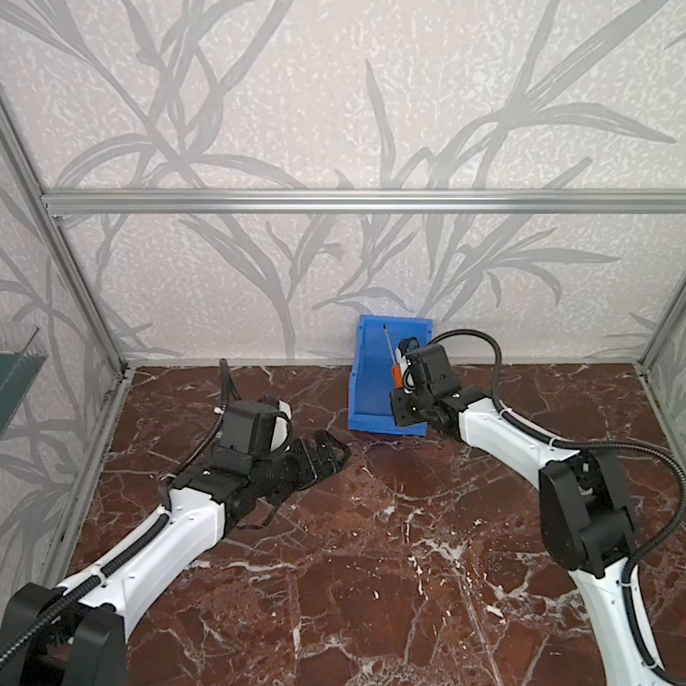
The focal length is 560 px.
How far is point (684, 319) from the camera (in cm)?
114.6
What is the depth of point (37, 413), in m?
0.987
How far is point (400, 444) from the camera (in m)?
1.095
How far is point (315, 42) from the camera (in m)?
0.800
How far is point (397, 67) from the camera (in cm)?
82.6
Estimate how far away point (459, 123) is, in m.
0.892
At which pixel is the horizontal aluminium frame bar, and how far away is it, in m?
(54, 201), 0.955 m
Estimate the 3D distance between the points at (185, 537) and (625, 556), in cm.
48.4
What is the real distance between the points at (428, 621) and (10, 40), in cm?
105.0
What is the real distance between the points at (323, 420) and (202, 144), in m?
0.541
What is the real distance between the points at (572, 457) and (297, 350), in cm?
75.0
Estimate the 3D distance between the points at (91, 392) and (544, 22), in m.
1.054
